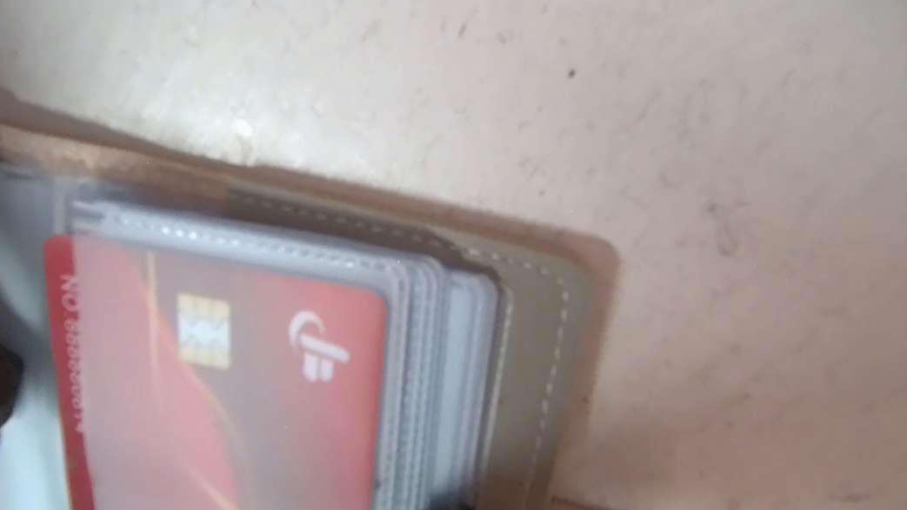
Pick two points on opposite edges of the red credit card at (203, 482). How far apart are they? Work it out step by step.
True size ~ 5.3 cm
Endpoints: (69, 472), (371, 495)
Size in the image = sqrt((371 - 69)**2 + (495 - 472)**2) = 303 px
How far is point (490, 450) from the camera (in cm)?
9.1
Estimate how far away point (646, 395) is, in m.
0.090
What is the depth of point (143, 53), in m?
0.091
